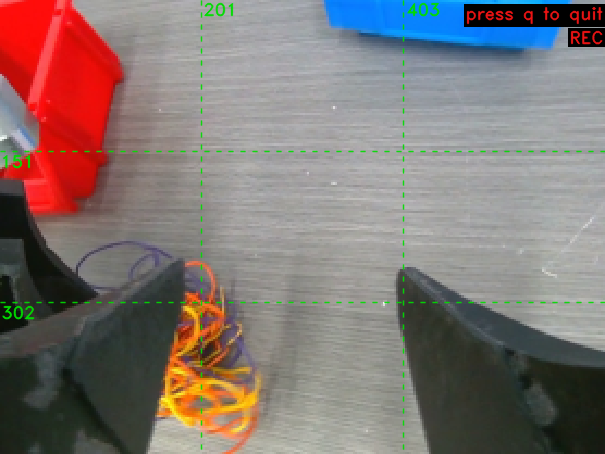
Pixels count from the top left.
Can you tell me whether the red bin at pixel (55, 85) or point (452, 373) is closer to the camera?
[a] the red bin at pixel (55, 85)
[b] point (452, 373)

b

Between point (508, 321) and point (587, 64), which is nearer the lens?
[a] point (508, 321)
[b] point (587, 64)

a

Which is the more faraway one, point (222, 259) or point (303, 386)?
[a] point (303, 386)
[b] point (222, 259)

b

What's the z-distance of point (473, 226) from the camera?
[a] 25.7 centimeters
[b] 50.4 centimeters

a

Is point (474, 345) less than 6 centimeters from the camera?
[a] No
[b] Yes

a

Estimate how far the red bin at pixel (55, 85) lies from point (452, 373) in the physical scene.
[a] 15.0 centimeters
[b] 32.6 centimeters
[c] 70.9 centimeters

b

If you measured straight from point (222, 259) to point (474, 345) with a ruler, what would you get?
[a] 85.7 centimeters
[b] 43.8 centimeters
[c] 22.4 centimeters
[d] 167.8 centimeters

c

